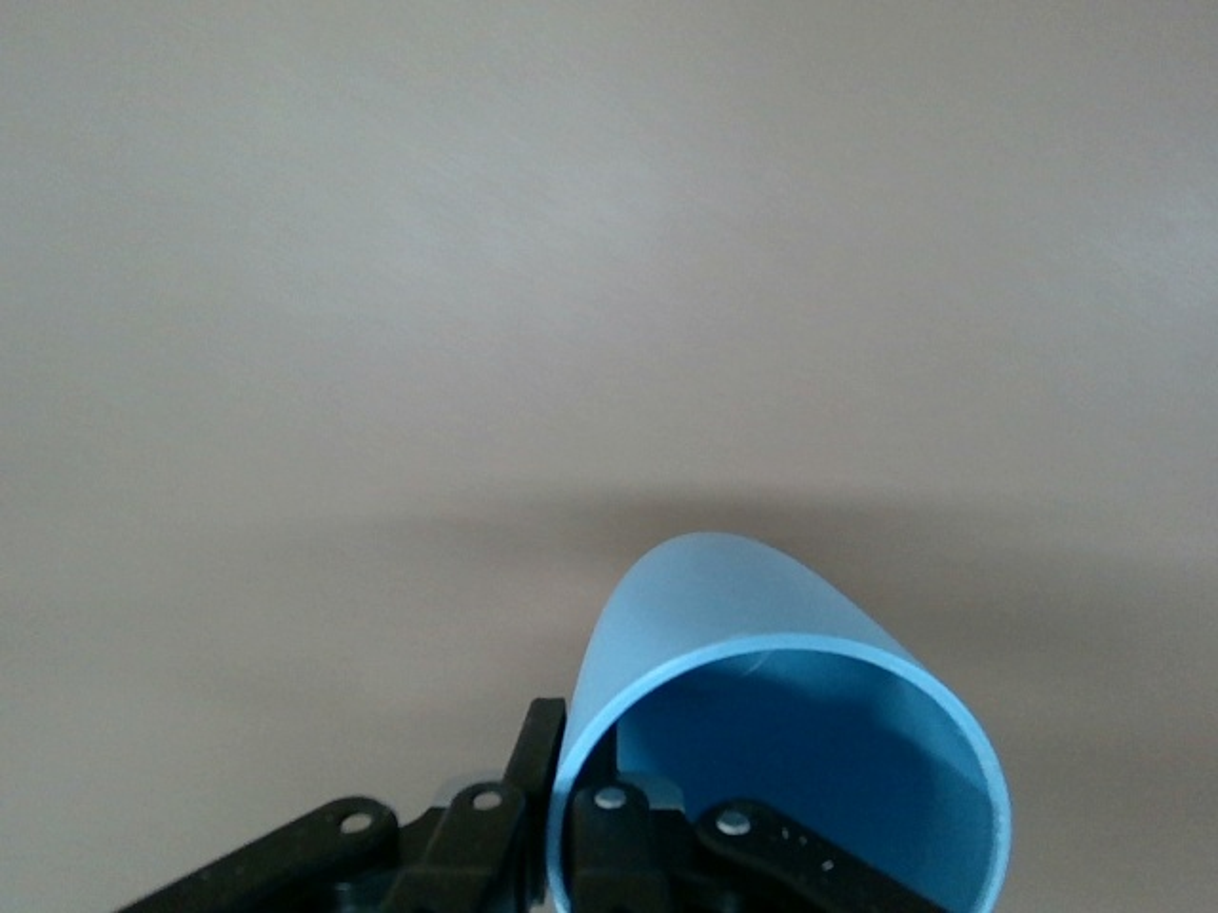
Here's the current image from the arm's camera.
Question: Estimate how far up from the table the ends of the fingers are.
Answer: 16.7 centimetres.

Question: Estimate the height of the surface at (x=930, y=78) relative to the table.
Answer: 0.0 centimetres.

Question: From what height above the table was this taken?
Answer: 31.6 centimetres.

